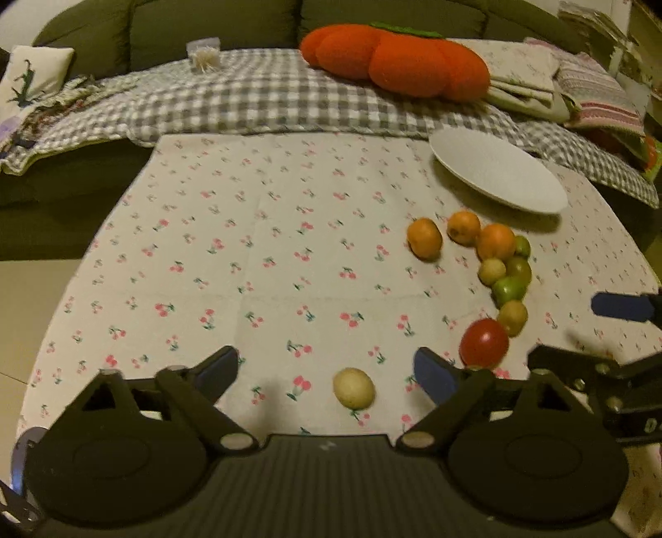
- How far away from the viewer does the point at 408,238 sit?
A: 495 millimeters B: 146 millimeters C: 269 millimeters
- C
- What is the distance between the camera and the point at 456,323?
A: 868 millimeters B: 449 millimeters C: 232 millimeters
- C
- Say the depth of the point at 386,200.
A: 530 millimeters B: 323 millimeters
- B
